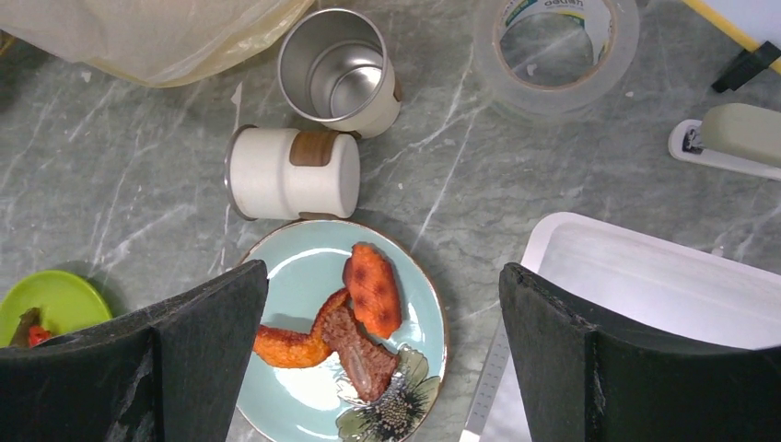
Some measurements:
(1) Judging by the image, how wide do you think the food at pixel (x=367, y=275) is (cm)?
Solution: I'd estimate 3.7 centimetres.
(2) From end to end, how long is the food at pixel (x=367, y=275) (cm)?
Solution: Approximately 7.7 centimetres.
(3) Say which is nearer to the lens: the light blue plate at pixel (x=302, y=405) or the tape roll at pixel (x=527, y=101).
Solution: The nearer one is the tape roll.
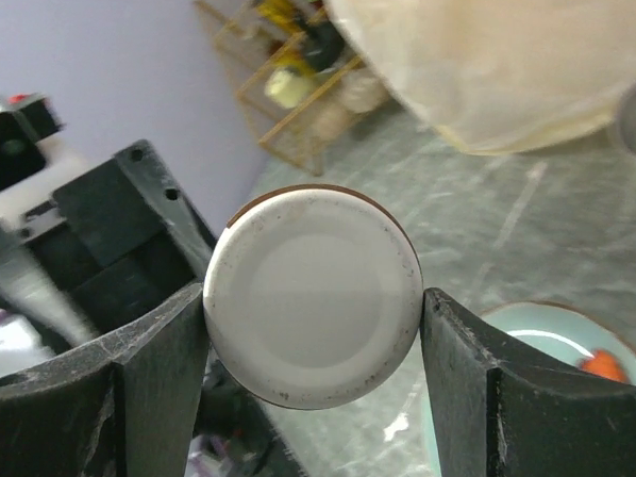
(4) Judging by the image, how wide do you think the plate at pixel (x=314, y=276) is (cm)?
Solution: I'd estimate 6.2 centimetres.
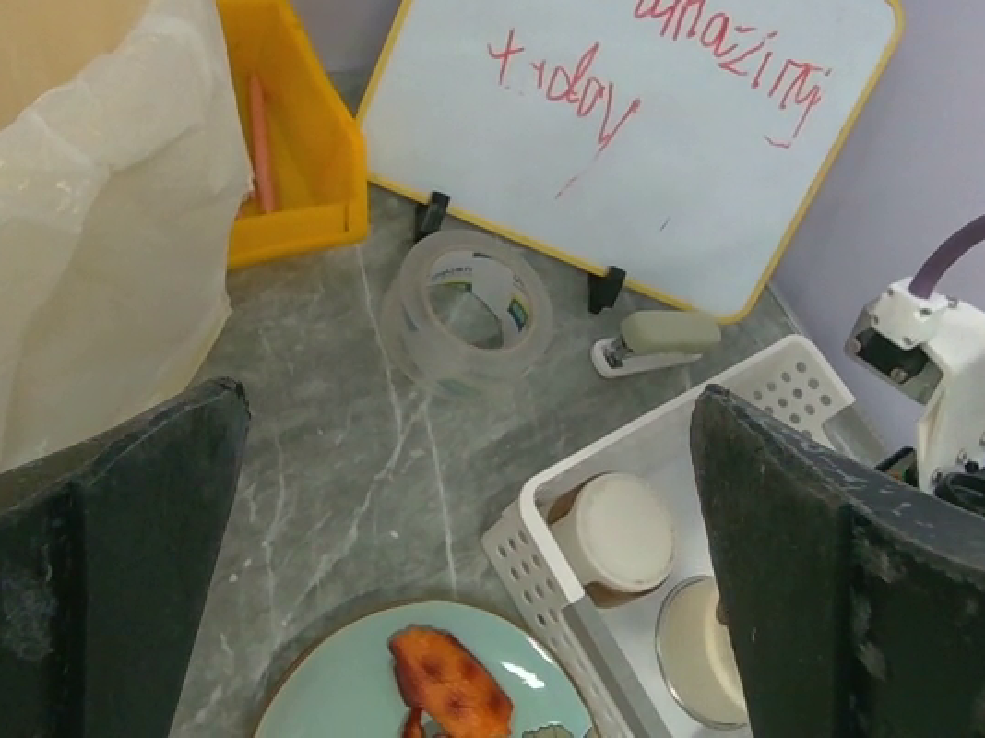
(5) Judging by the image, how wide do you think the tape roll at pixel (x=463, y=266) is (cm)?
Solution: I'd estimate 10.8 centimetres.
